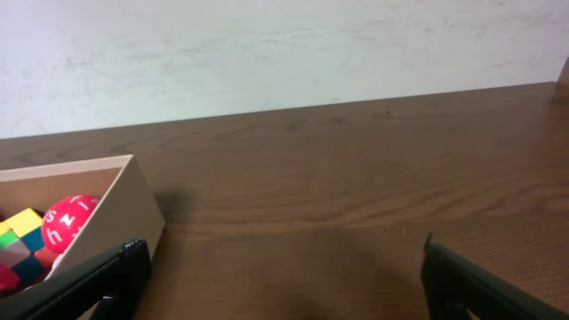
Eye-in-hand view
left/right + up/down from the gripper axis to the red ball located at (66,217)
Move 211 mm to the left and 96 mm down.
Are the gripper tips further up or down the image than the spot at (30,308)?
The gripper tips are further up in the image.
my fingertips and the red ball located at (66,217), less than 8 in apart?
No.
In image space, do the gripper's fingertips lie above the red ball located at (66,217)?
No.
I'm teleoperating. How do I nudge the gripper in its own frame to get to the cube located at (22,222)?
The hand-frame displacement from the fingertips to the cube located at (22,222) is 281 mm to the left, 120 mm down and 178 mm forward.
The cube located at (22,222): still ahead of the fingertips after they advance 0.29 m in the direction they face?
No.
